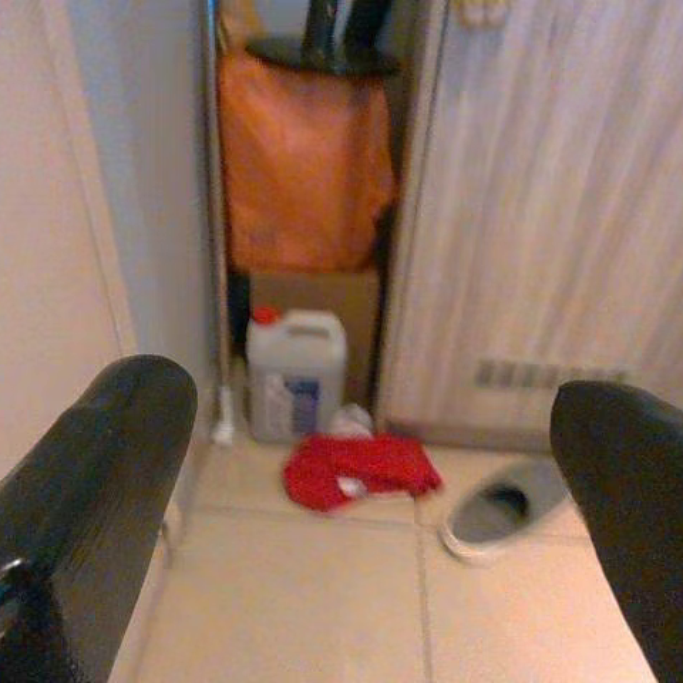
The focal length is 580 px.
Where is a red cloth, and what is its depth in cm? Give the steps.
Pixel: (360, 467)
Opposite edges: (282, 480), (428, 454)
Size in the image = √((428 − 282)² + (480 − 454)²) = 148 px
Real size ≈ 25.9 cm
Distance from the camera = focal length × real size / size in the image = 580 × 25.9 / 148 = 101.5 cm
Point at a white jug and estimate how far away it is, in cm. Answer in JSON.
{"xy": [295, 373], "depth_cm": 95.3}
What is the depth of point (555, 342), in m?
0.88
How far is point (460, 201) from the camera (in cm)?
76.8
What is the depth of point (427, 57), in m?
0.67
